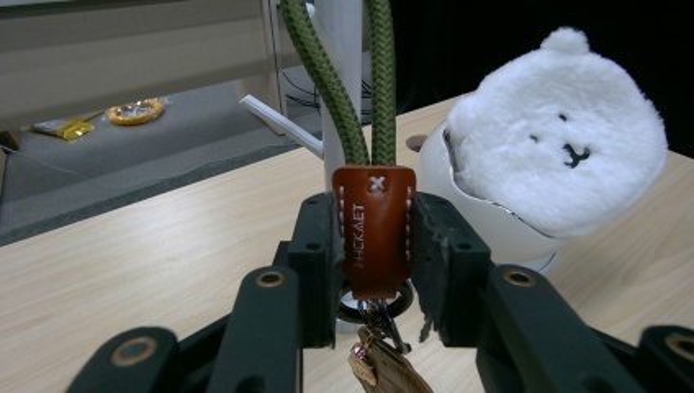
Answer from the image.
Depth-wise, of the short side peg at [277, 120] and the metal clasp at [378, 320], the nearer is the metal clasp.
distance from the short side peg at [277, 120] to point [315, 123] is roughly 1.69 meters
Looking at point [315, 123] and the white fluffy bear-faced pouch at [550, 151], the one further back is point [315, 123].
